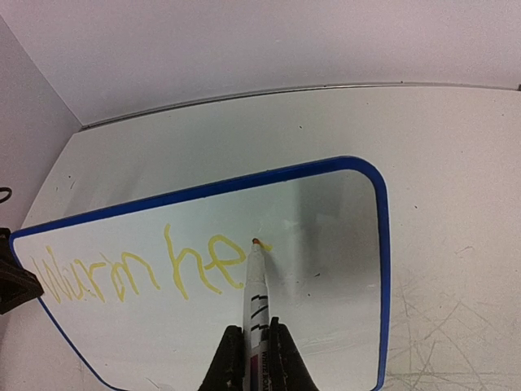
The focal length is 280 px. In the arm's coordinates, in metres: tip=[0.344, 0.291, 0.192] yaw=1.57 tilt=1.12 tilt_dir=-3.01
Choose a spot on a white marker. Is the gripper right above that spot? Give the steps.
White marker: at (257, 297)
Spot straight below the gripper: (297, 353)
Error right in the image ≈ -0.001 m
Error up in the image ≈ 0.015 m
Image right, in the arm's axes = (cos(yaw), sin(yaw)) = (cos(1.57), sin(1.57)) = (0.001, 1.000)
Image up, in the arm's axes = (-sin(yaw), cos(yaw)) = (-1.000, 0.001)
Move = error right · image right + error up · image up = -0.001 · (0.001, 1.000) + 0.015 · (-1.000, 0.001) = (-0.015, -0.001) m
Target = tip + move = (0.344, 0.291) + (-0.015, -0.001) = (0.329, 0.290) m
Distance to move = √((-0.015)² + (-0.001)²) = 0.015 m
Lined up (within 0.02 m)? 0.015 < 0.02, so yes
